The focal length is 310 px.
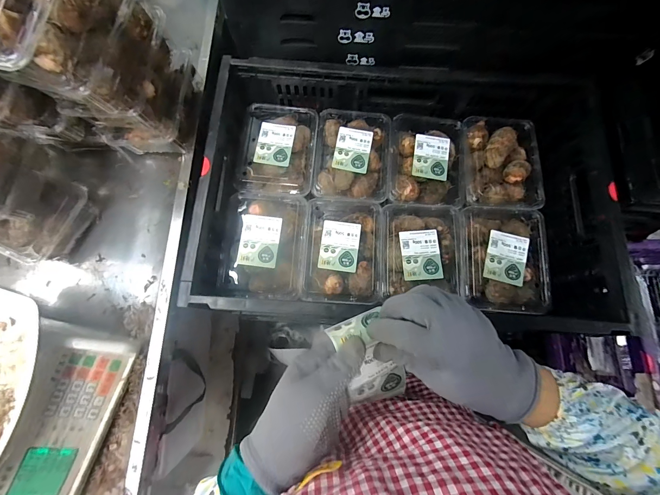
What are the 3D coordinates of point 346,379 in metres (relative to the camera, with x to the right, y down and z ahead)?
(0.013, 0.105, 0.245)

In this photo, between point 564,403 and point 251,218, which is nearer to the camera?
point 564,403

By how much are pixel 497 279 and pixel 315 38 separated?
1.520 ft

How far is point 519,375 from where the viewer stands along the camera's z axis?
0.833ft

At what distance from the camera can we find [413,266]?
48.4 centimetres

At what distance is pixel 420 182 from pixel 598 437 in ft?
1.368

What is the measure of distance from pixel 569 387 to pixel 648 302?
1.904 ft

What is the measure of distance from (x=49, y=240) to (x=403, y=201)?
575 millimetres

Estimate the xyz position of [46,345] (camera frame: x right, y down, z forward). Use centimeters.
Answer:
(-36.3, 12.5, 39.1)

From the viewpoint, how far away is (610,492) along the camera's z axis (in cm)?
25.5

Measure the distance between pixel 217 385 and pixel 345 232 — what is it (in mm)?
799

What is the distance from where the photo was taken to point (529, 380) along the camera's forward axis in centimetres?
25.7

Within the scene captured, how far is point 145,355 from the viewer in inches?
17.79

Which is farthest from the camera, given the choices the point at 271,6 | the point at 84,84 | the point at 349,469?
the point at 271,6

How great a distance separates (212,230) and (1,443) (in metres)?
0.334

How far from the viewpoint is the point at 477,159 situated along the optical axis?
1.842ft

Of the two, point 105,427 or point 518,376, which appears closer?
point 518,376

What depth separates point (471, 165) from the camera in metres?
0.558

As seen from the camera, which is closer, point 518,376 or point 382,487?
point 382,487

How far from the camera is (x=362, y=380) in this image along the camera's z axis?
0.954 ft

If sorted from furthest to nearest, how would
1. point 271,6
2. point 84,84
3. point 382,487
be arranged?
point 271,6, point 84,84, point 382,487

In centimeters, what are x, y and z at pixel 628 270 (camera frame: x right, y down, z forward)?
(39.8, 3.0, 40.7)

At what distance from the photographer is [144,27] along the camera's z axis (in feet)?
1.299
